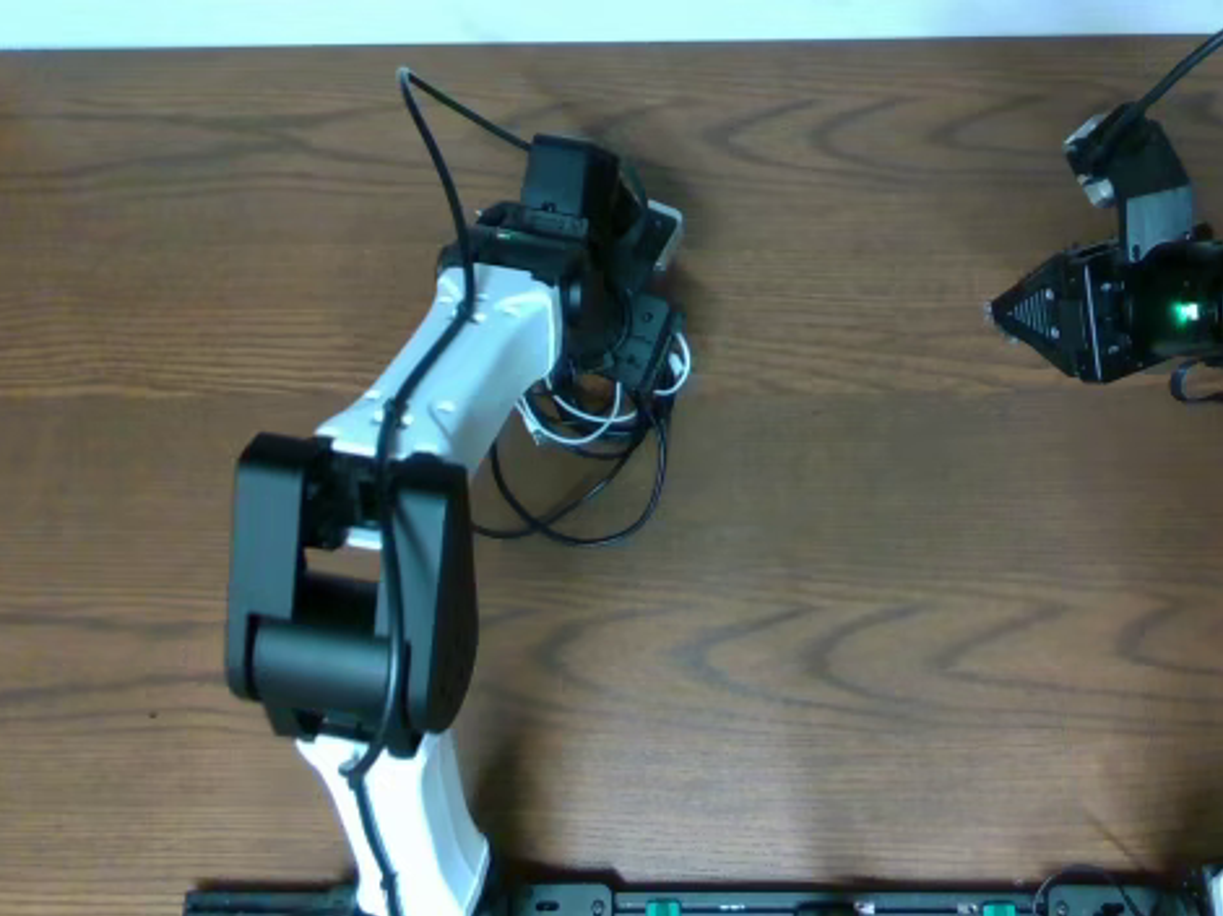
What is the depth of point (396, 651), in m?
0.503
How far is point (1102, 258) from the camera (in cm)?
59.6
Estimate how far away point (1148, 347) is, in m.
0.608
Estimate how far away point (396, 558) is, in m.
0.491
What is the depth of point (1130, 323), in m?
0.605
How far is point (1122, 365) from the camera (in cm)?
61.2
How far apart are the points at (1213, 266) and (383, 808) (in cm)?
47.7
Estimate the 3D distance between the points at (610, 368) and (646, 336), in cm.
3.4
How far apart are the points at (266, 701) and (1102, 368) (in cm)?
42.8
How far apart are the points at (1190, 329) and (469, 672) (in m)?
0.383
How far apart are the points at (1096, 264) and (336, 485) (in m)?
0.379
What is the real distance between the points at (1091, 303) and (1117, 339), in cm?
2.8
